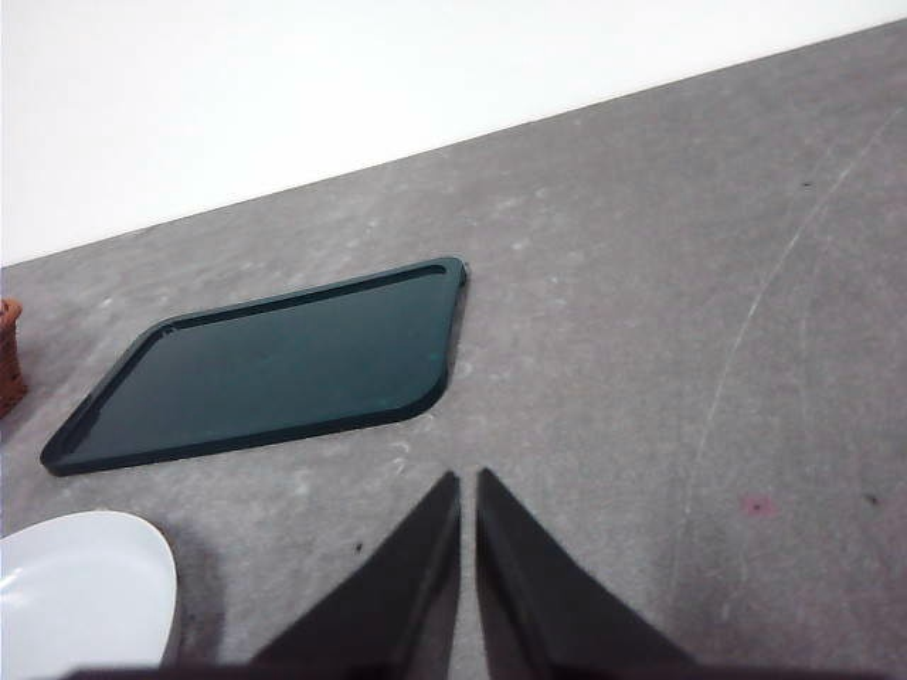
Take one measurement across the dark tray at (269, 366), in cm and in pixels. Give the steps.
Real span ~ 27.0 cm
Edges: (68, 418), (458, 330)
Span in pixels = sqrt((458 - 68)**2 + (418 - 330)**2) = 400 px
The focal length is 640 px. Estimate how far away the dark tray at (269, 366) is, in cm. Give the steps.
Depth = focal length * real span / span in pixels = 640 * 27.0 / 400 = 43.2 cm
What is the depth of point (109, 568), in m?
0.302
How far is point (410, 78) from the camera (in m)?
0.658
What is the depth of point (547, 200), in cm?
50.0
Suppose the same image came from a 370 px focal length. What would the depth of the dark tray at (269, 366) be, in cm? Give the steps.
Depth = focal length * real span / span in pixels = 370 * 27.0 / 400 = 25.0 cm
